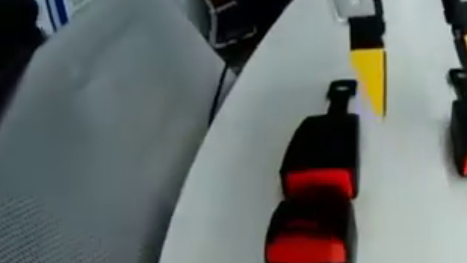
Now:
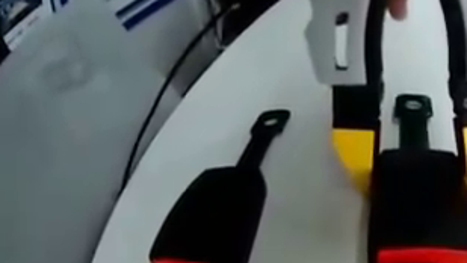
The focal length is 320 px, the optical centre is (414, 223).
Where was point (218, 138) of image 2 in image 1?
[292, 101]
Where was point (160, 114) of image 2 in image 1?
[219, 88]
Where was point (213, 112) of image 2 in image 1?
[278, 83]
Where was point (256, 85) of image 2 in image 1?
[311, 63]
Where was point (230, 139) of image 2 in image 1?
[305, 101]
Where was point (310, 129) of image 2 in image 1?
hidden
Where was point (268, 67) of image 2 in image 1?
[315, 49]
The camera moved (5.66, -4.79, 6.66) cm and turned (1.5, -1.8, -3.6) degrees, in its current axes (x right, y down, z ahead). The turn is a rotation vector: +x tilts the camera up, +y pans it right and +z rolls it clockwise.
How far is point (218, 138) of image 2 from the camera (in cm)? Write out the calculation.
In image 1: (292, 101)
Lens distortion: too large to triangulate
Depth by eye: about 21.5 cm
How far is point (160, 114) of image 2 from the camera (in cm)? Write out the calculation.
In image 1: (219, 88)
Lens distortion: too large to triangulate
Depth by eye: about 23.9 cm
